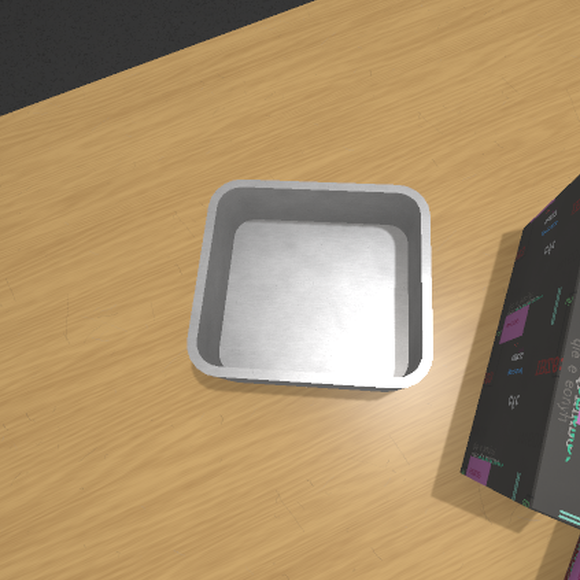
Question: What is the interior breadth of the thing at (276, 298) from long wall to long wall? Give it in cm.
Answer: 11.6 cm.

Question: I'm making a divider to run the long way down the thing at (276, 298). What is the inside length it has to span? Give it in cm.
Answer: 13.2 cm.

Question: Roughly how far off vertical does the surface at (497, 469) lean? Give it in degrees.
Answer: 0°.

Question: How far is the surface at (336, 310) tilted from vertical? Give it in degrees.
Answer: 90°.

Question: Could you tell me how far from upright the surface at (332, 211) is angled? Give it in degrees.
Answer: 0°.

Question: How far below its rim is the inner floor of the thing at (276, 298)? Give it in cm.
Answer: 5.1 cm.

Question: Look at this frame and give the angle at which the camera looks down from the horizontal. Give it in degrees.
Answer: 74°.

